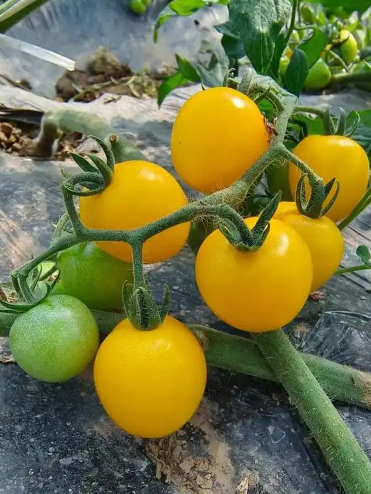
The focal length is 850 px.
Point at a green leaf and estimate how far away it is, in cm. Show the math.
Position in the image: (296, 72)
Edge pixels: (293, 94), (300, 49)
Size in pixels = √((300 - 293)² + (94 - 49)²) = 46 px
Real size ≈ 1.7 cm
Depth = focal length × real size / size in pixels = 850 × 1.7 / 46 = 31.4 cm
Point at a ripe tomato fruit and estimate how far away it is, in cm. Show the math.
Position in the image: (150, 377)
Edge pixels: (139, 435), (167, 315)
Size in pixels = √((167 - 139)² + (435 - 315)²) = 123 px
Real size ≈ 3.2 cm
Depth = focal length × real size / size in pixels = 850 × 3.2 / 123 = 22.1 cm
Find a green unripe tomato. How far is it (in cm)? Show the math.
Position in the image: (54, 339)
Edge pixels: (18, 363), (92, 314)
Size in pixels = √((92 - 18)² + (363 - 314)²) = 89 px
Real size ≈ 2.5 cm
Depth = focal length × real size / size in pixels = 850 × 2.5 / 89 = 23.9 cm
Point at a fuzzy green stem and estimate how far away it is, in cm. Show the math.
Position in the image: (138, 265)
Edge pixels: (137, 241), (138, 287)
Size in pixels = √((138 - 137)² + (287 - 241)²) = 46 px
Real size ≈ 1.2 cm
Depth = focal length × real size / size in pixels = 850 × 1.2 / 46 = 22.2 cm
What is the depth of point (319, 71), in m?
0.465
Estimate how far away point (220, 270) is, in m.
0.222
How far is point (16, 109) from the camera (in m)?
0.413
